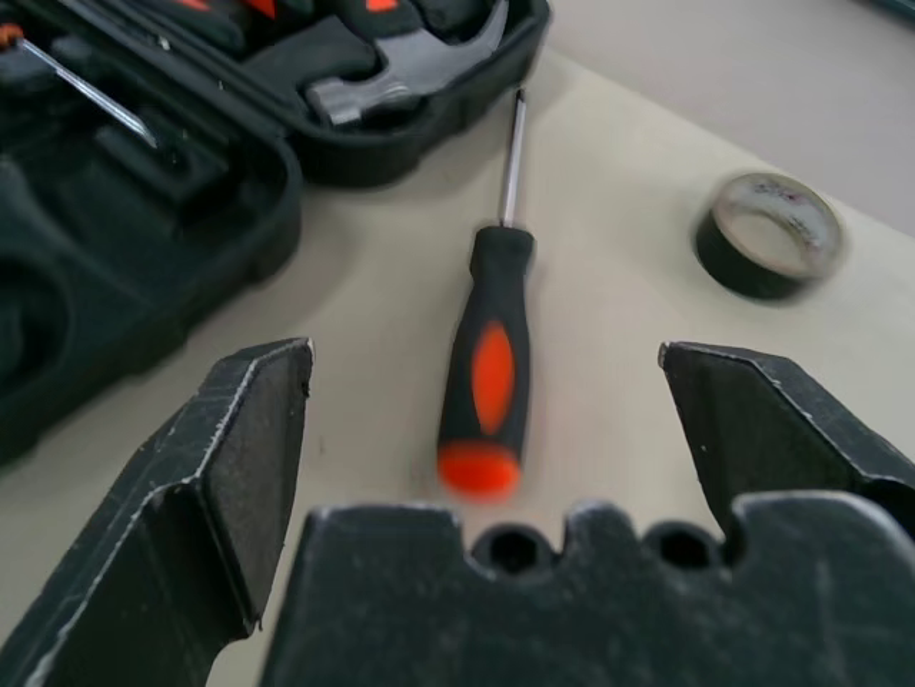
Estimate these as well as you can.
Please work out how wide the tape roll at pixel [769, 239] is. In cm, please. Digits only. 4.8
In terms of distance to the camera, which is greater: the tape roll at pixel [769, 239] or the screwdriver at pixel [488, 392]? tape roll
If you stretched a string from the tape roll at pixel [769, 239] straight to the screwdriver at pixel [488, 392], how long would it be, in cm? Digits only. 12.7
